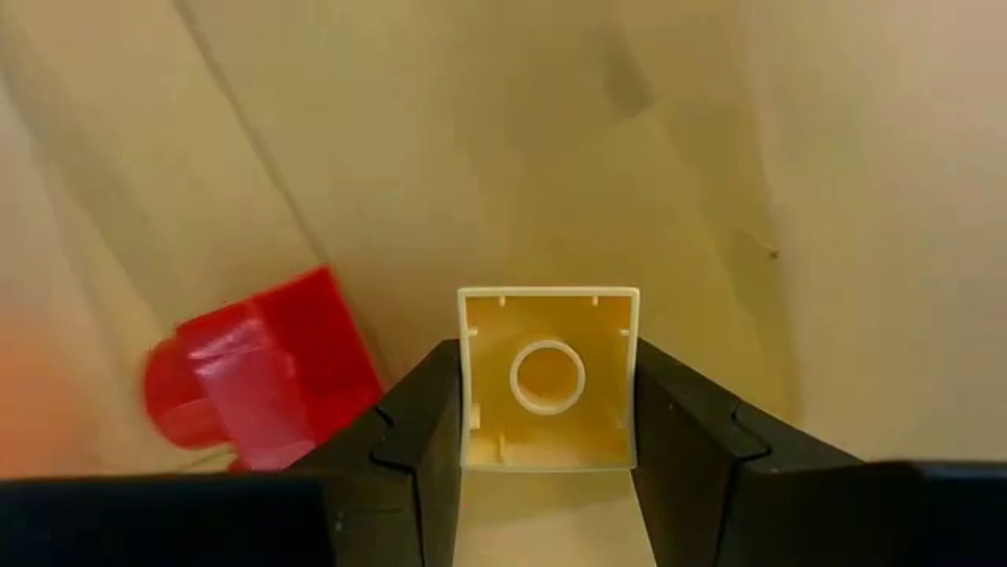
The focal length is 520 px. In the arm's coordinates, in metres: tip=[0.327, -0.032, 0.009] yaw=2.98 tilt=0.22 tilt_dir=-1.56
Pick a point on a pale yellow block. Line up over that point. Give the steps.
Pale yellow block: pixel (549, 378)
Where the gripper would land: (551, 370)
Error right in the picture ~ 0.000 m
Error up in the picture ~ 0.002 m
Picture right, in the arm's axes = (cos(yaw), sin(yaw)) = (cos(2.98), sin(2.98)) = (-0.987, 0.161)
Picture up, in the arm's axes = (-sin(yaw), cos(yaw)) = (-0.161, -0.987)
Move = error right * picture right + error up * picture up = 0.000 * (-0.987, 0.161) + 0.002 * (-0.161, -0.987) = (0.000, -0.002) m
Goal = tip + move = (0.327, -0.032) + (0.000, -0.002) = (0.327, -0.034) m
Distance to move = sqrt(0.000**2 + (-0.002)**2) = 0.002 m
Lined up to begin with (within 0.02 m)? 0.002 < 0.02, so yes
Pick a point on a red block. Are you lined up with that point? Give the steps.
Red block: pixel (260, 374)
Where the gripper would land: (551, 370)
Error right in the picture ~ -0.061 m
Error up in the picture ~ -0.001 m
Picture right, in the arm's axes = (cos(yaw), sin(yaw)) = (cos(2.98), sin(2.98)) = (-0.987, 0.161)
Picture up, in the arm's axes = (-sin(yaw), cos(yaw)) = (-0.161, -0.987)
Move = error right * picture right + error up * picture up = -0.061 * (-0.987, 0.161) + (-0.001) * (-0.161, -0.987) = (0.060, -0.009) m
Goal = tip + move = (0.327, -0.032) + (0.060, -0.009) = (0.387, -0.041) m
Distance to move = sqrt(0.060**2 + (-0.009)**2) = 0.061 m
Lined up (within 0.02 m)? 0.061 >= 0.02, so no
